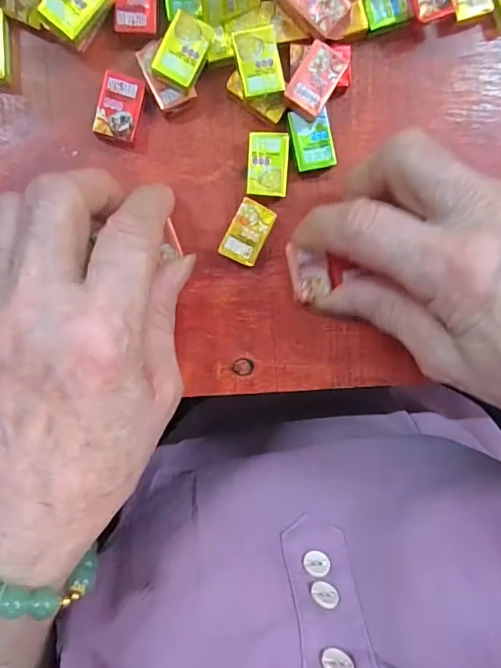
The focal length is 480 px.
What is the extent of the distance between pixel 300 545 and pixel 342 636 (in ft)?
0.14

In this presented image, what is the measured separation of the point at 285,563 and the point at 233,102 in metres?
0.21

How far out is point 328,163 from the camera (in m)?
0.20

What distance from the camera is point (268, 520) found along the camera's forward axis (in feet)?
0.77

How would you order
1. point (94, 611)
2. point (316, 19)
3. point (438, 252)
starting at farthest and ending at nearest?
point (94, 611)
point (316, 19)
point (438, 252)

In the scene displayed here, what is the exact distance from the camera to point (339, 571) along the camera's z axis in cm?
22.1

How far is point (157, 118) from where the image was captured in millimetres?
199

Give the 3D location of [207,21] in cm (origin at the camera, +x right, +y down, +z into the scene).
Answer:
(-1.7, -12.2, 18.6)

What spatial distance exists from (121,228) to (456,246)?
109 millimetres

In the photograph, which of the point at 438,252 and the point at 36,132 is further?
the point at 36,132

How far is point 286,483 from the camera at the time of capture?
253 millimetres

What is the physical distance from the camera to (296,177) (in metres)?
0.20

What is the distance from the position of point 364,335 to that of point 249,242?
68mm

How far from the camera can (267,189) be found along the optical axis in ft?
0.66

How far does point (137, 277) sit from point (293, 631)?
151 millimetres

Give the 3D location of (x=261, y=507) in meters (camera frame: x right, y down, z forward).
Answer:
(0.006, 0.088, 0.240)

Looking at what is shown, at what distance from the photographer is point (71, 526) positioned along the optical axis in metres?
0.16

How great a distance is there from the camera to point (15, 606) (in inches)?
6.22

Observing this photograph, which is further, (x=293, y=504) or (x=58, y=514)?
(x=293, y=504)

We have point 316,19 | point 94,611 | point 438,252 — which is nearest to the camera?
point 438,252

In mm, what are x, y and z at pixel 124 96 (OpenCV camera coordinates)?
(-51, -96, 193)

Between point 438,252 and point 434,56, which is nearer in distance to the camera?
point 438,252
